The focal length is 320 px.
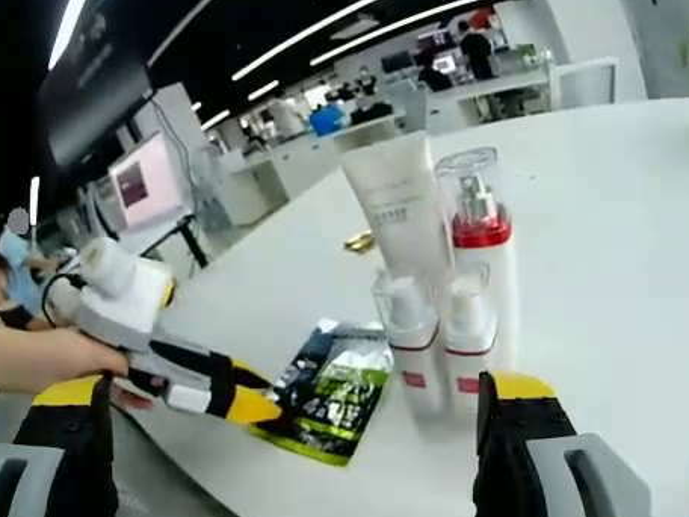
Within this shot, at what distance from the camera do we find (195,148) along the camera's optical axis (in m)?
3.882

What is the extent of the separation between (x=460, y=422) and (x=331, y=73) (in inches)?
228.28

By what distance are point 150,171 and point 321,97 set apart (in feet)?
16.509

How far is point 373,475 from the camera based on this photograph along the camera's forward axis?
18.9 centimetres

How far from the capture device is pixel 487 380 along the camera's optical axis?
9.6 cm

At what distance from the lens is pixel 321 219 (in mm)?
733

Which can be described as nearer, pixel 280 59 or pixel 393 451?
pixel 393 451

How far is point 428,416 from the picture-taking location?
0.218 metres

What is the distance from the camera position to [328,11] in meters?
3.640

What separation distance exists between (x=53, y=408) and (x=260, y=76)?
5.794m

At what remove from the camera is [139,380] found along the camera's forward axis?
0.640ft

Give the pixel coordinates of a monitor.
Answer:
[136,185]

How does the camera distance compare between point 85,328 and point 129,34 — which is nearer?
point 85,328

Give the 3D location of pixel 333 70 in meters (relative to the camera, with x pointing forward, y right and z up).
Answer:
(4.943, -0.094, 3.284)

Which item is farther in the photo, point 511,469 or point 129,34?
point 129,34

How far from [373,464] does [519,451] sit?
0.570 feet

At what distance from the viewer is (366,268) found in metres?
0.460

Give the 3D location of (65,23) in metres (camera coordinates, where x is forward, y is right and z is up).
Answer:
(1.109, -1.867, 1.659)
